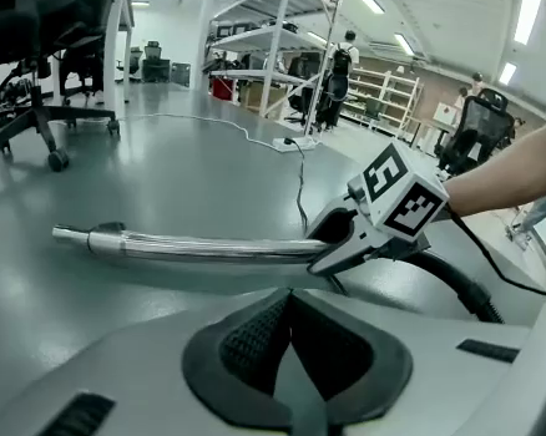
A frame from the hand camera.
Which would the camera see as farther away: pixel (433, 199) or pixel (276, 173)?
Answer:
pixel (276, 173)
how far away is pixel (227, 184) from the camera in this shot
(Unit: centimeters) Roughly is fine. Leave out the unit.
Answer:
48
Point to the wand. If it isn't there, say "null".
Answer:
(201, 246)
